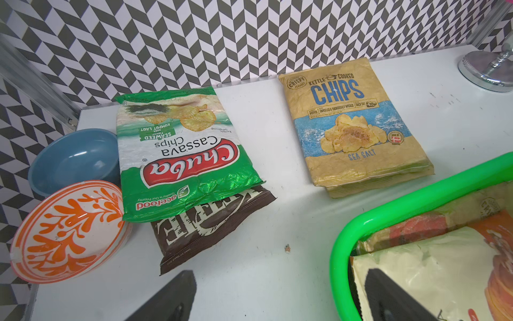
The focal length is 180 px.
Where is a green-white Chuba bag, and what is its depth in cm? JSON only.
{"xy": [181, 149], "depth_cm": 30.5}
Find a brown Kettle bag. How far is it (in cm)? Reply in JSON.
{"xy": [206, 224], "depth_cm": 25.9}
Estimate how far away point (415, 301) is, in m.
0.068
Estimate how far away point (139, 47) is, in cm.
36.0
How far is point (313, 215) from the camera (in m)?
0.302
